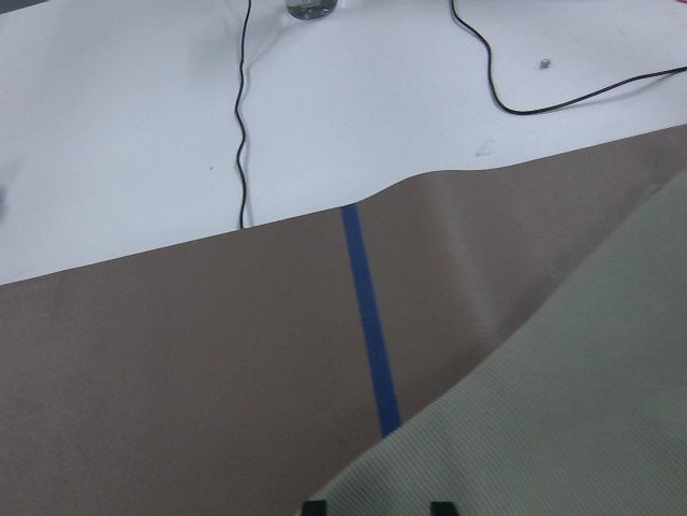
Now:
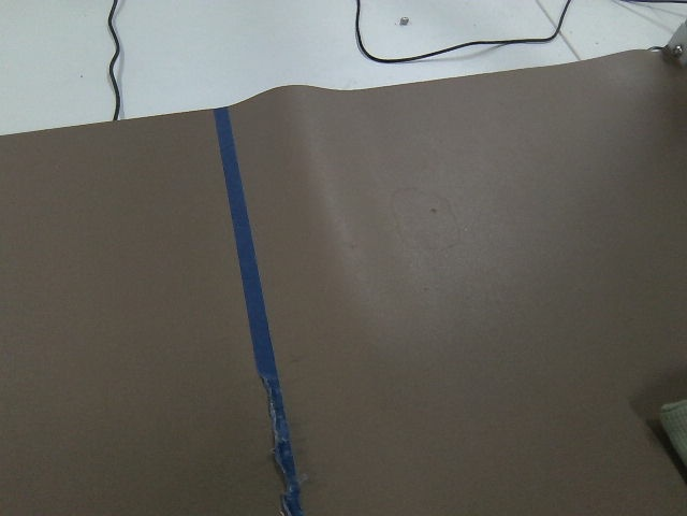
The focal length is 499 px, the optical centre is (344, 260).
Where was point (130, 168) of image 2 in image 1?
[254, 284]
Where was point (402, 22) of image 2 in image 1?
[542, 65]
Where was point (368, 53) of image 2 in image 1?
[505, 106]
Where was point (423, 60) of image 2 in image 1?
[572, 106]
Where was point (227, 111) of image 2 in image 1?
[355, 208]
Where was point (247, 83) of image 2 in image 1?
[372, 157]
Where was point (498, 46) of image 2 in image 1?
[666, 77]
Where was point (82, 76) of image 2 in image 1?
[211, 168]
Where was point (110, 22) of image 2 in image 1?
[236, 109]
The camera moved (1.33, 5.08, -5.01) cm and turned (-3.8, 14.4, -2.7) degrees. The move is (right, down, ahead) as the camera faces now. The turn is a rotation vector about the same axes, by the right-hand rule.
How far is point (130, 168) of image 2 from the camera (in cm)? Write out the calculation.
Same point in image 1: (254, 284)
Lens distortion: small
With the camera's turn undone = (254, 284) rotated by (3.8, -14.4, 2.7) degrees = (115, 244)
Disparity in y = 244 − 168 = 76 px
Pixels from centre = 244 − 260 = -16 px
Depth = (focal length × move down − pixels from centre × move ahead) ÷ disparity = (499 × 5.08 − (-16) × (-5.01)) ÷ 76 = (2534.92 − 80.16) ÷ 76 = 2454.76 ÷ 76 = 32.3 cm
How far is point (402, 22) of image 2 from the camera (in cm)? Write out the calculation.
Same point in image 1: (542, 65)
Lens distortion: small
With the camera's turn undone = (542, 65) rotated by (3.8, -14.4, 2.7) degrees = (420, 47)
Disparity in y = 47 − 22 = 25 px
Pixels from centre = 47 − 260 = -213 px
Depth = (focal length × move down − pixels from centre × move ahead) ÷ disparity = (499 × 5.08 − (-213) × (-5.01)) ÷ 25 = (2534.92 − 1067.13) ÷ 25 = 1467.79 ÷ 25 = 58.7 cm
